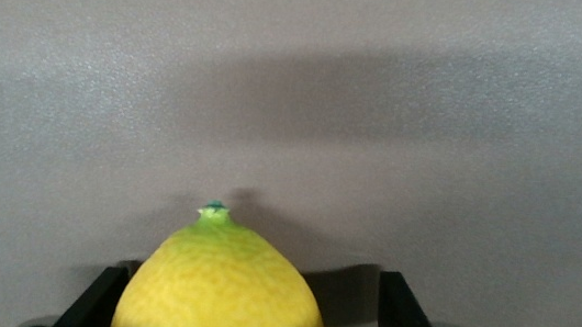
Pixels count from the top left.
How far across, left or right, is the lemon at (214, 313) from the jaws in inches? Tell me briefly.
Best guess: 0.2 inches to the left.
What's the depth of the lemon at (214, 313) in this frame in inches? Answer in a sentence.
The camera is 4.1 inches from the lemon at (214, 313).
